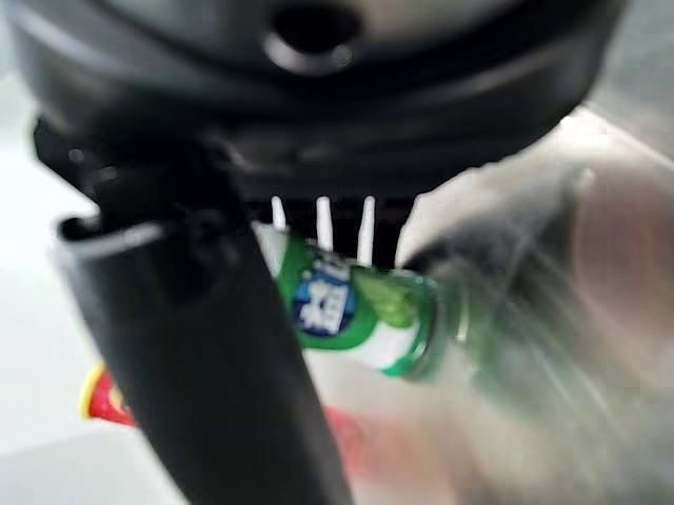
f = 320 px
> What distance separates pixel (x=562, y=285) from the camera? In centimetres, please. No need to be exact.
9 centimetres
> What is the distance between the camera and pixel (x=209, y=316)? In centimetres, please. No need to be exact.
5 centimetres
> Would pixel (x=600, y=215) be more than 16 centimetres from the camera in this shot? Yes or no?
No
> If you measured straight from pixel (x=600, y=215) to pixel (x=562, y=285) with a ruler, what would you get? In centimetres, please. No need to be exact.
2 centimetres
